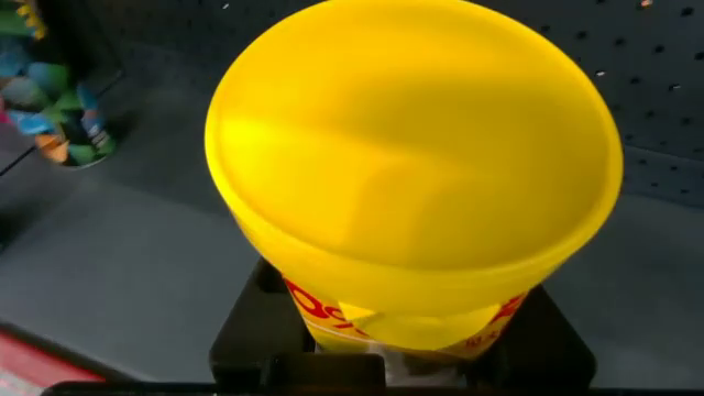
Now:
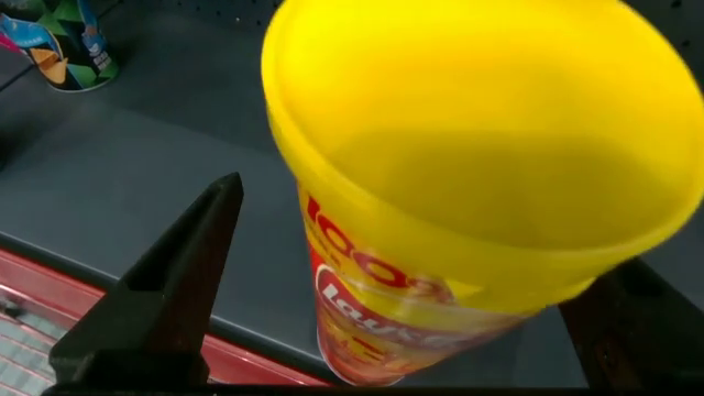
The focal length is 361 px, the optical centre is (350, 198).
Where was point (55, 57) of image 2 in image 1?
[57, 141]
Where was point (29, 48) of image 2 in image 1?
[34, 135]
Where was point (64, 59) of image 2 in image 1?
[65, 142]
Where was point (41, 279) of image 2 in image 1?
[32, 366]
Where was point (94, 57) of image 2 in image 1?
[92, 138]
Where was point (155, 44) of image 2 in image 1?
[152, 116]
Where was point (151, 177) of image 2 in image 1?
[142, 254]
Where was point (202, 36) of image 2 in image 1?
[197, 106]
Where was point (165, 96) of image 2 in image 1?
[159, 169]
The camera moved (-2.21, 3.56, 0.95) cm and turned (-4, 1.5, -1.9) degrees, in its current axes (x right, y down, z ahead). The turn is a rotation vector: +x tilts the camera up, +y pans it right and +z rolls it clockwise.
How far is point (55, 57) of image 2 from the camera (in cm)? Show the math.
In image 1: (57, 141)
Lens distortion: small
Without the rotation = (57, 141) rotated by (4, -1.5, 1.9) degrees = (39, 103)
Parallax in y = 103 − 57 = 46 px
Pixels from centre = 103 − 198 = -95 px
Depth = (focal length × move down − pixels from centre × move ahead) / parallax = (361 × 3.56 − (-95) × 0.95) / 46 = (1285.16 − (-90.25)) / 46 = 1375.41 / 46 = 29.9 cm
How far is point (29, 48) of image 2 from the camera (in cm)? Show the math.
In image 1: (34, 135)
Lens distortion: small
Without the rotation = (34, 135) rotated by (4, -1.5, 1.9) degrees = (14, 96)
Parallax in y = 96 − 48 = 48 px
Pixels from centre = 96 − 198 = -102 px
Depth = (focal length × move down − pixels from centre × move ahead) / parallax = (361 × 3.56 − (-102) × 0.95) / 48 = (1285.16 − (-96.9)) / 48 = 1382.06 / 48 = 28.8 cm
